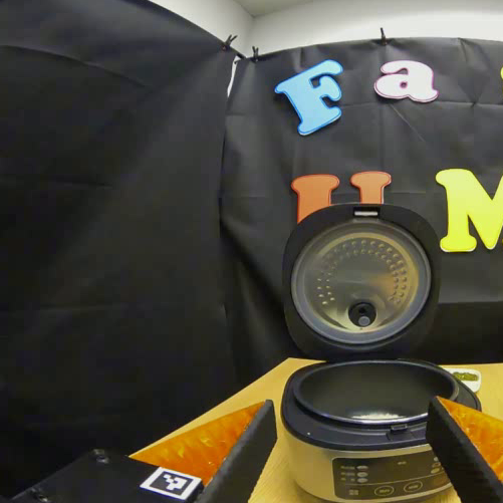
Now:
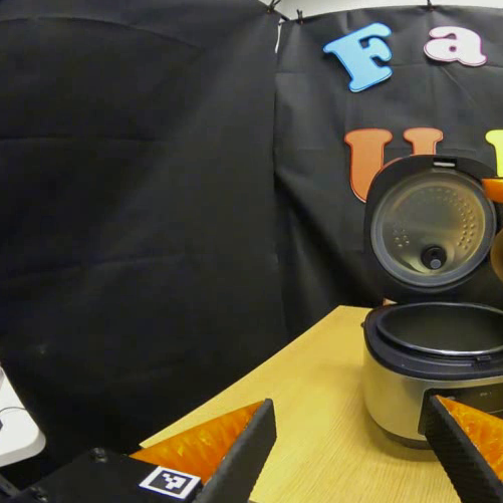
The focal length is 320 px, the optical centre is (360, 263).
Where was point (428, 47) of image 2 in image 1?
[378, 84]
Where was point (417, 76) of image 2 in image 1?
[367, 116]
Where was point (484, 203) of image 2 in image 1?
[414, 253]
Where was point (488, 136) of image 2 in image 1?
[438, 176]
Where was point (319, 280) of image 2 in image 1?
[269, 332]
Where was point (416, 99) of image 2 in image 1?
[364, 141]
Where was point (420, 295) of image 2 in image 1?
[349, 354]
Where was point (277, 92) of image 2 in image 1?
[227, 136]
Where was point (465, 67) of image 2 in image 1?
[415, 104]
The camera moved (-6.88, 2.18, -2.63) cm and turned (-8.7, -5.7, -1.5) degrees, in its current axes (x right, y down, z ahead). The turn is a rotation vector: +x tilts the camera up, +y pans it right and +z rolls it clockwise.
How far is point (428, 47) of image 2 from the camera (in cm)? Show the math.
Same point in image 1: (378, 84)
Lens distortion: too large to triangulate
Depth by eye ~ 91.8 cm
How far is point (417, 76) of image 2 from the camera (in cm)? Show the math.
Same point in image 1: (367, 116)
Lens distortion: too large to triangulate
Depth by eye ~ 95.5 cm
